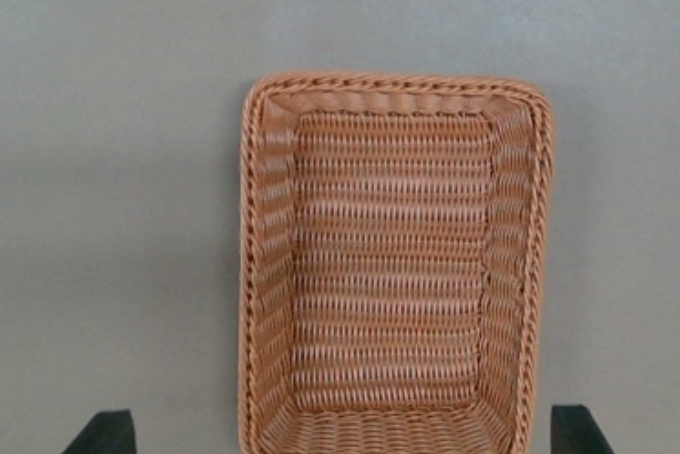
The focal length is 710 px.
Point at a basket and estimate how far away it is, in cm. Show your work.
Location: (396, 188)
Endpoints: (244, 274), (541, 281)
Size in the image = √((541 - 244)² + (281 - 274)²) = 297 px
Actual size ≈ 24.1 cm
Depth = focal length · actual size / size in the image = 710 · 24.1 / 297 = 57.6 cm
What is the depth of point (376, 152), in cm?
61.2
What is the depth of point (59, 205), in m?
0.617
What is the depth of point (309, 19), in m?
0.598
